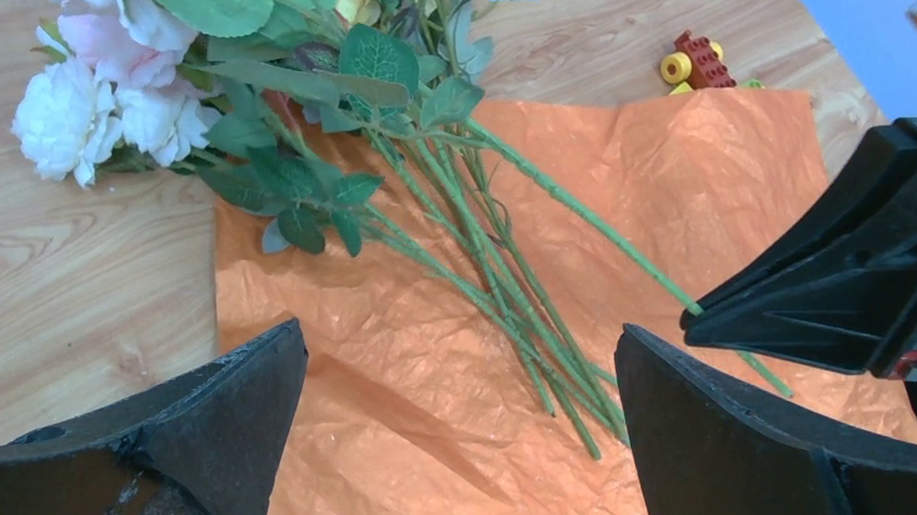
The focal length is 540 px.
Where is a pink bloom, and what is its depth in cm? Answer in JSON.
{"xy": [129, 63], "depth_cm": 30.4}
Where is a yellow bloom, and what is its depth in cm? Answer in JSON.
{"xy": [357, 8], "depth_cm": 33.4}
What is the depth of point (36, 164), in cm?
30.2
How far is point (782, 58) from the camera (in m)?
0.596
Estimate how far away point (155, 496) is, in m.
0.076
